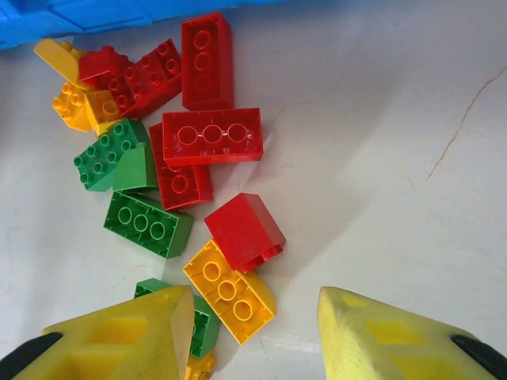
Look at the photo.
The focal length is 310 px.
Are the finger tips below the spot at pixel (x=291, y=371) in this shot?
no
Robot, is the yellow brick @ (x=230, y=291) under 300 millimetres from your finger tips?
yes
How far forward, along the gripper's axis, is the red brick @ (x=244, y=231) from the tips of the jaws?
about 9.0 centimetres
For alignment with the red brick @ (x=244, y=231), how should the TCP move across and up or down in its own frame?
left 0.7 centimetres / down 3.6 centimetres
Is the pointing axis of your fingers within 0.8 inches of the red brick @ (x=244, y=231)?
no
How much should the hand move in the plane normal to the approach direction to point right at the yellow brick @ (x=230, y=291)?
left 1.7 centimetres / down 8.0 centimetres
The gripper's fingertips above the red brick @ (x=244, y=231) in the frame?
no
